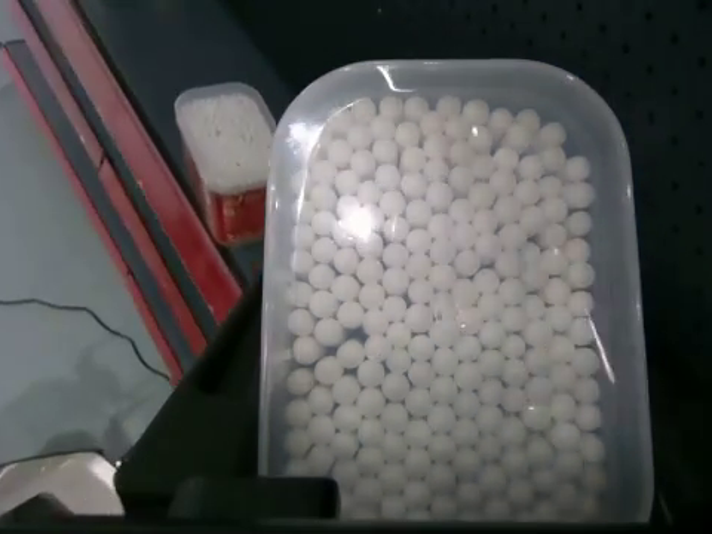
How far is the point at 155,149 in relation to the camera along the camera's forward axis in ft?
1.401

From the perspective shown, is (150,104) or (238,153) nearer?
(238,153)

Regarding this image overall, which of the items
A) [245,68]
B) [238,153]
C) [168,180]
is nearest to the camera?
[238,153]

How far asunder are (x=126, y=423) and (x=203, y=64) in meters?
0.963

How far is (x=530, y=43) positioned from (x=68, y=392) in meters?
1.235

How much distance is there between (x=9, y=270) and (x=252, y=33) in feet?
3.618

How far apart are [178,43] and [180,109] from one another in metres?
0.205

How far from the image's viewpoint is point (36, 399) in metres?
1.180

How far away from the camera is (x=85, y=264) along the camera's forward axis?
128.4 centimetres

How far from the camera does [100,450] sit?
112.4 cm

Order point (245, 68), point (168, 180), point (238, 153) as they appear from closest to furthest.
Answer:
point (238, 153)
point (168, 180)
point (245, 68)

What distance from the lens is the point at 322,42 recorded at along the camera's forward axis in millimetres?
539

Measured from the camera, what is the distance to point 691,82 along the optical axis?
319 millimetres

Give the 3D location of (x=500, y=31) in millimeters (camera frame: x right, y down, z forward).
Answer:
(134, -218, 441)

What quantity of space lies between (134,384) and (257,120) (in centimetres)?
106.0

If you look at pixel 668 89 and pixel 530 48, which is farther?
pixel 530 48

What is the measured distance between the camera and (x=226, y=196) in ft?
1.050

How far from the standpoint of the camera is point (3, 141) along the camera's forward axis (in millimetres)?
1426

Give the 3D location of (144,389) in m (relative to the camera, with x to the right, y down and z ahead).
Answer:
(-0.505, 0.294, 1.205)

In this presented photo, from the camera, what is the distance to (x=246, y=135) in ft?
1.084

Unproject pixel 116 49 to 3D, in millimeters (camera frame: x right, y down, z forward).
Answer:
(-224, -205, 473)

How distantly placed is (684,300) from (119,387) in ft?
3.945

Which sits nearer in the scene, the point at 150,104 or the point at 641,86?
the point at 641,86
